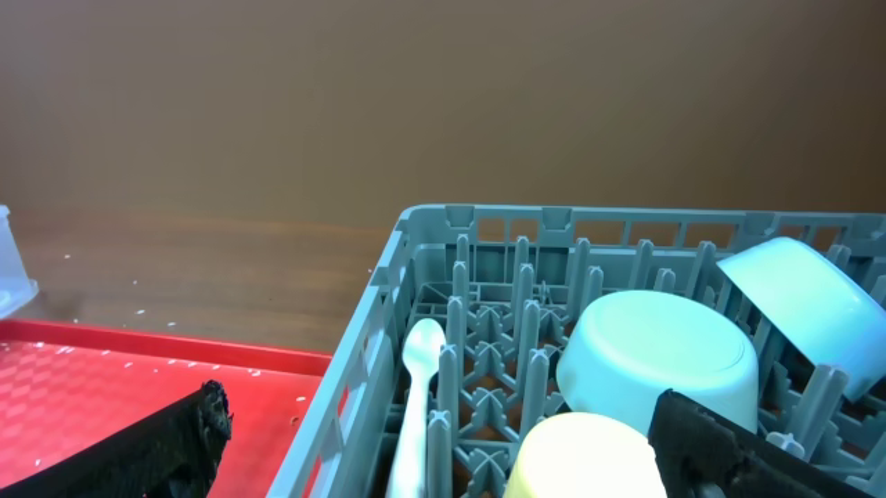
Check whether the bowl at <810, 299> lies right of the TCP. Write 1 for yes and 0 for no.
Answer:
1
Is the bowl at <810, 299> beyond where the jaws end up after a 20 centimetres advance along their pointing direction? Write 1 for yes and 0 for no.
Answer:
0
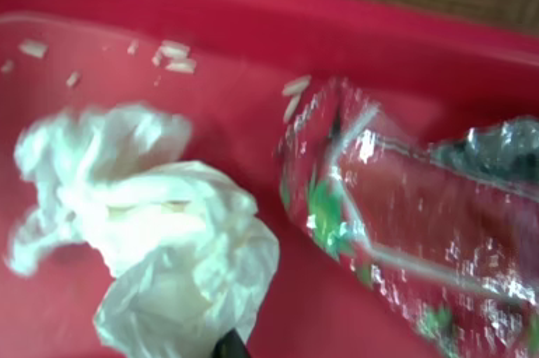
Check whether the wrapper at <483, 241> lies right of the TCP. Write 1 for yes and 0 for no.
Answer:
1
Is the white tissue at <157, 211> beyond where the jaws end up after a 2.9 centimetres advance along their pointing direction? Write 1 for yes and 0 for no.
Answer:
0
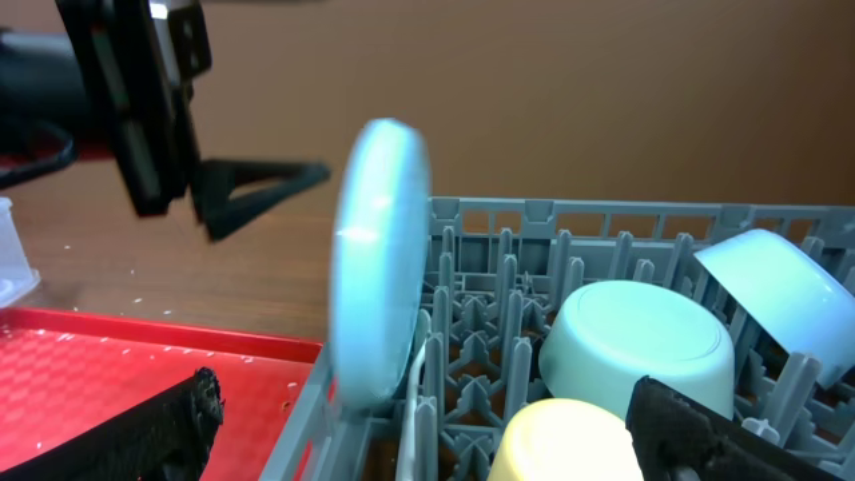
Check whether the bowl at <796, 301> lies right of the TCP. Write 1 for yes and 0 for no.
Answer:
1
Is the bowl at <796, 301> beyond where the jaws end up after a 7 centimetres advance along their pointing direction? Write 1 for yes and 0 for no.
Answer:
1
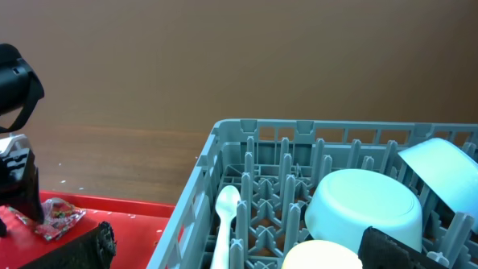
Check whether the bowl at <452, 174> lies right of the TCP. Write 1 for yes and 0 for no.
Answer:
1
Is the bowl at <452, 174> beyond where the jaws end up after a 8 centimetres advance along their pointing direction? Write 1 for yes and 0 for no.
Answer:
1
